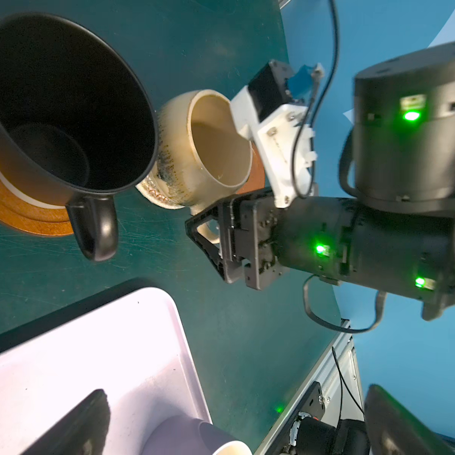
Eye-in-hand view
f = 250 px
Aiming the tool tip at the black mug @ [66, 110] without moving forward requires 129 millimetres to the left and 90 millimetres up.
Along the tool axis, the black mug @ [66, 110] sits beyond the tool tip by 161 millimetres.
